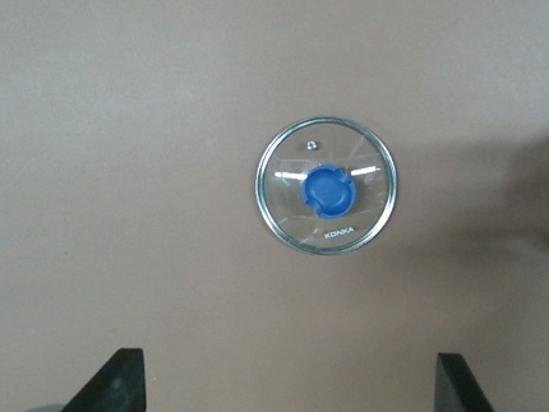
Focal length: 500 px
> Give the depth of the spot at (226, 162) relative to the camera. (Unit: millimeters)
616 millimeters
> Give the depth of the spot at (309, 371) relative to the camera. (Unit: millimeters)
651 millimeters
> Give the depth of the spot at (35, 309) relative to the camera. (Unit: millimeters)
657 millimeters
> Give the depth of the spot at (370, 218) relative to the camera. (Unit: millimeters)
617 millimeters
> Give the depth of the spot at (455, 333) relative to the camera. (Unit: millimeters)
634 millimeters
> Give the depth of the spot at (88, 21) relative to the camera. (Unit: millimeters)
600 millimeters
